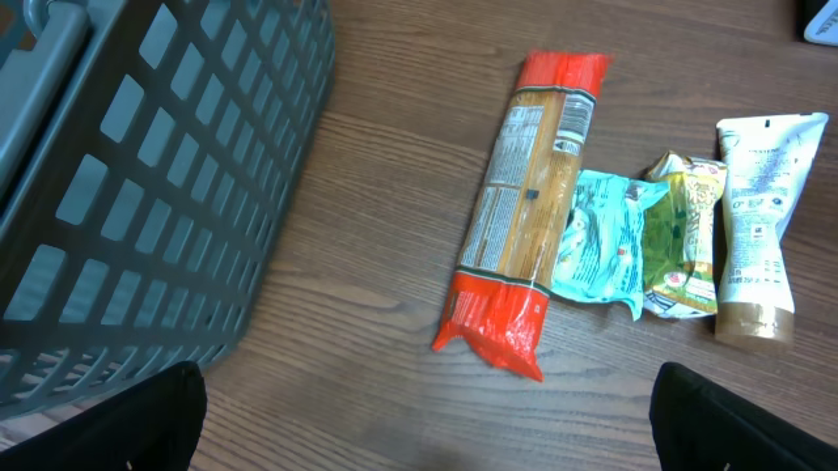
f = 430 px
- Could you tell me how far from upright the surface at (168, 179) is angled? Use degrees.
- Roughly 5 deg
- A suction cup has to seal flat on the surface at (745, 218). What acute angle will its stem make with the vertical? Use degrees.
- Roughly 52 deg
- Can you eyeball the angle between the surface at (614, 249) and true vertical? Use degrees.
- Roughly 65 deg
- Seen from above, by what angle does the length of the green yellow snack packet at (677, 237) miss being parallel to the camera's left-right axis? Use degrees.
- Roughly 76 deg
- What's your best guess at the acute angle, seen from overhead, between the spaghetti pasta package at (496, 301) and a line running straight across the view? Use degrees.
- Roughly 74 deg
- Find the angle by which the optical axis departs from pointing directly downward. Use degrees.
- Roughly 18 deg
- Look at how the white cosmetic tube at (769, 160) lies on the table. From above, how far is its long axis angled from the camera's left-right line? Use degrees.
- Roughly 70 deg
